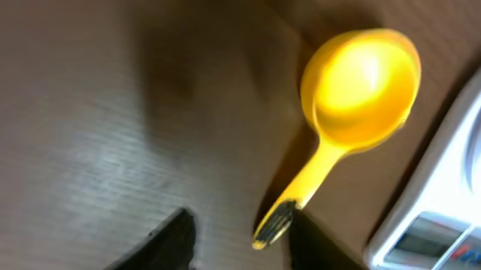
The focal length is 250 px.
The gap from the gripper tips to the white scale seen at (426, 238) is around 196 millimetres.
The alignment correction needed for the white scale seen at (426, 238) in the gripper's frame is 155 millimetres right and 95 millimetres down.
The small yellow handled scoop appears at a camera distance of 152 millimetres.
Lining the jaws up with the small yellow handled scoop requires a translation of 76 millimetres right and 38 millimetres up.
